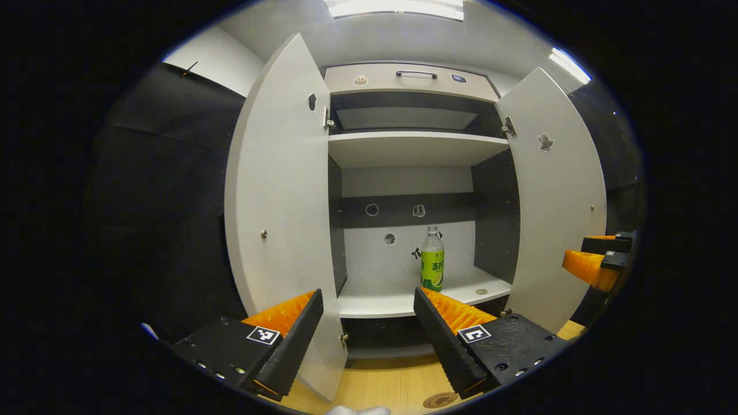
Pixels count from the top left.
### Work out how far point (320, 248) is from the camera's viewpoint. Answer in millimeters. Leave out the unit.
286

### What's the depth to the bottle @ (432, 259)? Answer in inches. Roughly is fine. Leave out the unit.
16

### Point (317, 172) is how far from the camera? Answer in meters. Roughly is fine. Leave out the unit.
0.29

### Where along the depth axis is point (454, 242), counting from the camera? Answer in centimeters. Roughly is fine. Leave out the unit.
62

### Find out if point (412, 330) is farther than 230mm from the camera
yes

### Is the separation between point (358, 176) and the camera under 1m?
yes

